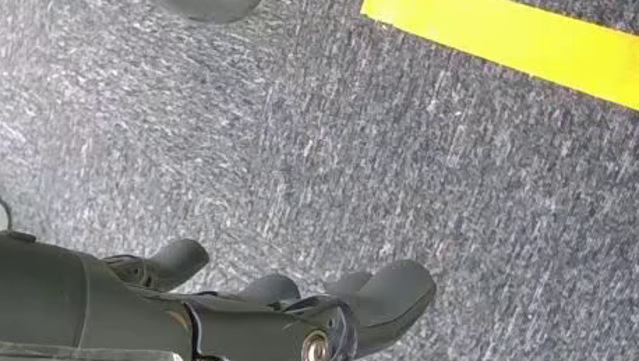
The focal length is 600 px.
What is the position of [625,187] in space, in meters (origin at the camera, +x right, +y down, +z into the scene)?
(0.292, 0.005, 0.602)

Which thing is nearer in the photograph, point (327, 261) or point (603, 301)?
point (603, 301)

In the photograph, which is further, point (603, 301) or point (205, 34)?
point (205, 34)

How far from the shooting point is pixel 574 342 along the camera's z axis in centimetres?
65.5

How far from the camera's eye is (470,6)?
2.151 ft

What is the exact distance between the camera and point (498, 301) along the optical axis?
0.692 m

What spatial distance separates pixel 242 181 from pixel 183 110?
15.6 cm

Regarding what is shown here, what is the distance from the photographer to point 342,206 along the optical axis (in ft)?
2.582

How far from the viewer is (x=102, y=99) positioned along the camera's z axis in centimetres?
103.6

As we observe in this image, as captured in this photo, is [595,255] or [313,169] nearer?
[595,255]

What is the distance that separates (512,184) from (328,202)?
23.9 centimetres

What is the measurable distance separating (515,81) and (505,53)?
1.23 inches

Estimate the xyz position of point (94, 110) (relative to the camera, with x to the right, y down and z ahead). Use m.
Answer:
(-0.410, -0.126, 1.054)

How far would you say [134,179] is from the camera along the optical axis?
101.4 cm

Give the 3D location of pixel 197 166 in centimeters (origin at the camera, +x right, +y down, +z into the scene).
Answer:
(-19.1, -2.2, 92.6)

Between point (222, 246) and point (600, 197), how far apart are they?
1.732 feet

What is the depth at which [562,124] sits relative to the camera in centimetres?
62.4

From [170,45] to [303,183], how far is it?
0.322 metres

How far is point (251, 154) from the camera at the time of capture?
0.859 metres

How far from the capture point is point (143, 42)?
957 millimetres

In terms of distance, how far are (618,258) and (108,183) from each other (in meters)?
0.808
